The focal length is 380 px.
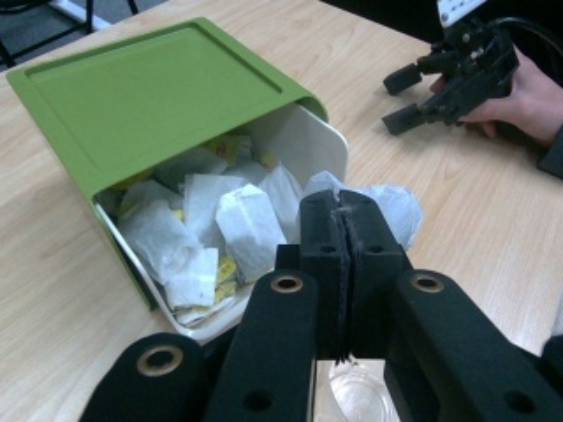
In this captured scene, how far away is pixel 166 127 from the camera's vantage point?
0.212 metres

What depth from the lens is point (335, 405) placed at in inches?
9.65

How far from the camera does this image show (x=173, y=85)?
23.9 cm

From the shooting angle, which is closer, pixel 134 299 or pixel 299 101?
pixel 299 101

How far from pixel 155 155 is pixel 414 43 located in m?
0.473

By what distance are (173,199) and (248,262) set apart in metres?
0.068

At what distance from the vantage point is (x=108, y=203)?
262mm

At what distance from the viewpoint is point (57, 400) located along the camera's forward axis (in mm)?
242

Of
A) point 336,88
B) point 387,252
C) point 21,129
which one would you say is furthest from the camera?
point 336,88

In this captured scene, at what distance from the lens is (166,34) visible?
0.917 ft

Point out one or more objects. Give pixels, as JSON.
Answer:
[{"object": "white tea bag", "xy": [384, 206]}]

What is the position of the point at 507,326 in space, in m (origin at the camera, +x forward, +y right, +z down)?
(0.283, 0.173, 0.088)

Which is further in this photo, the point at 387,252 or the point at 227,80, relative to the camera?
the point at 227,80

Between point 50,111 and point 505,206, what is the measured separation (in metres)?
0.373

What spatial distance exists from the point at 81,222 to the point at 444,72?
0.391 meters

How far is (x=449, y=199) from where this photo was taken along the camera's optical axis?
0.357 meters

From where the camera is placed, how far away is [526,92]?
0.358m

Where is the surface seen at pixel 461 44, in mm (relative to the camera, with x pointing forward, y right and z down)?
(343, 166, -153)
